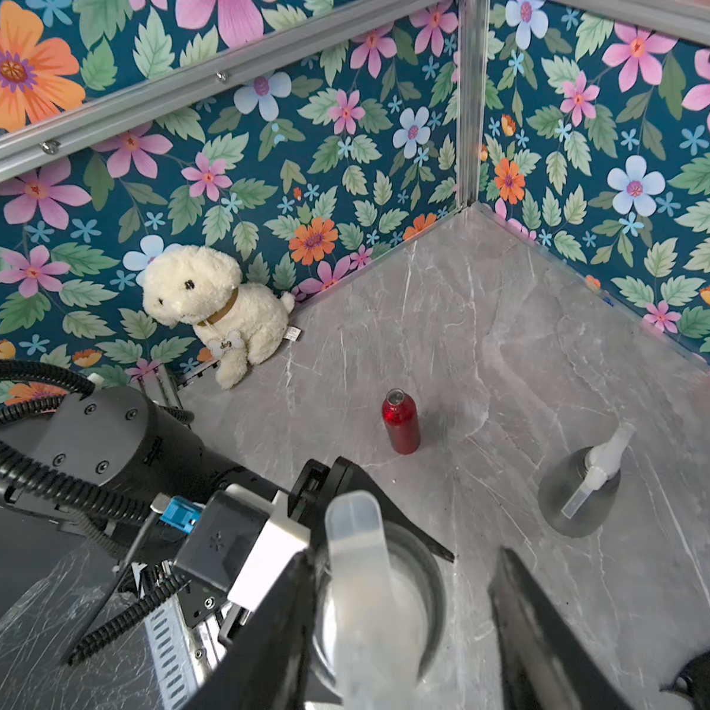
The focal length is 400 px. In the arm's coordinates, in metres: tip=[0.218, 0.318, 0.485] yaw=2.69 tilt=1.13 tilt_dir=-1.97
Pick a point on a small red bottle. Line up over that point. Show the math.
Small red bottle: pixel (397, 410)
Going straight down, the gripper lands at: (435, 657)
Offset right in the picture ≈ -0.030 m
Offset up in the picture ≈ 0.240 m
Picture right, in the arm's axes = (cos(yaw), sin(yaw)) = (cos(2.69), sin(2.69)) = (-0.900, 0.436)
Picture up, in the arm's axes = (-sin(yaw), cos(yaw)) = (-0.436, -0.900)
Move = offset right × picture right + offset up × picture up = -0.030 × (-0.900, 0.436) + 0.240 × (-0.436, -0.900) = (-0.078, -0.229) m
New position = tip + move = (0.218, 0.318) + (-0.078, -0.229) = (0.140, 0.089) m
Length of the move = √((-0.078)² + (-0.229)²) = 0.242 m
Lined up already (within 0.02 m)? 0.242 ≥ 0.02, so no
